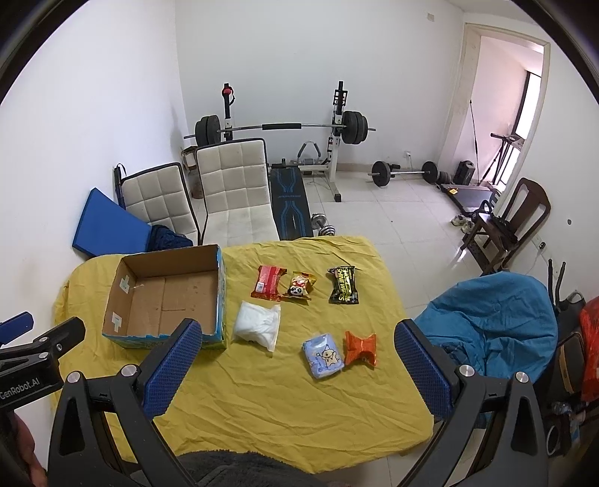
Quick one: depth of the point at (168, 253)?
Approximately 0.59 meters.

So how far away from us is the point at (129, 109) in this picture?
0.91 meters, roughly.

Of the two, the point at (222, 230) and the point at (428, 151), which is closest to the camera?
The point at (222, 230) is nearer the lens.

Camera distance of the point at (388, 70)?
Approximately 1.62 meters.

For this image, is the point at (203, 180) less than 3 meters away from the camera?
yep

